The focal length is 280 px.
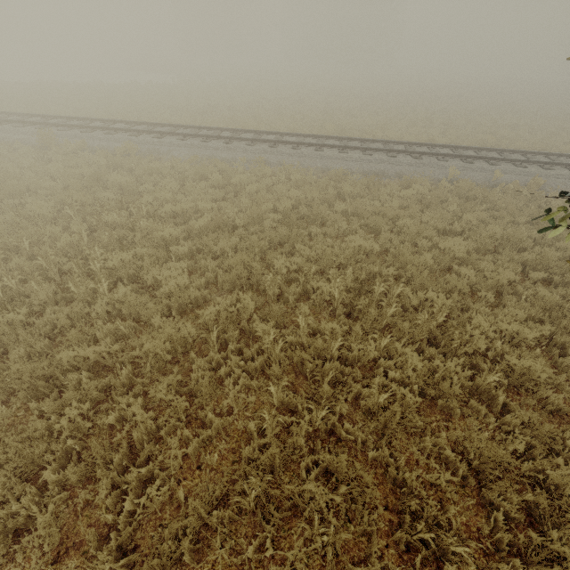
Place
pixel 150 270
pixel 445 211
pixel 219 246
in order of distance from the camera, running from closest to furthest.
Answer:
pixel 150 270 → pixel 219 246 → pixel 445 211

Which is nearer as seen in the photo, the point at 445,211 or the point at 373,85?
the point at 445,211

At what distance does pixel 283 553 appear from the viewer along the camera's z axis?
9.73 ft

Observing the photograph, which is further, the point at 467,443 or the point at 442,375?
the point at 442,375

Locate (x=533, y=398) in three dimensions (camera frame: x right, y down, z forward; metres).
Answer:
(4.23, 1.93, 4.84)

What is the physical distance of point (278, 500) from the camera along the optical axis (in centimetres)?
365

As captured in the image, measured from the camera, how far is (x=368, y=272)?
272 inches

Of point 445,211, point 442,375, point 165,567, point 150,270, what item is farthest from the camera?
point 445,211

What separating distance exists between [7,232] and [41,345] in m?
4.56

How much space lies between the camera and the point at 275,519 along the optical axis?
10.4 ft

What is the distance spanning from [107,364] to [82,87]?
3324 cm

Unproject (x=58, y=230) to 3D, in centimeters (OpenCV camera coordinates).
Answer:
(-595, -144, 748)

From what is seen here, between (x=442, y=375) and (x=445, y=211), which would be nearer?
(x=442, y=375)

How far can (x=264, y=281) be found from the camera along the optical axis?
5.97m

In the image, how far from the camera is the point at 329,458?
369cm

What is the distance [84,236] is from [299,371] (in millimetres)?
6351

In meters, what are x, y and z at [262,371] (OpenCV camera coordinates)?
(-0.40, 1.54, 5.06)

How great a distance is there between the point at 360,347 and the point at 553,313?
393 cm

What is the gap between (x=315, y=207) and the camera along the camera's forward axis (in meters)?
8.83

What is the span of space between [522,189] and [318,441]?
490 inches
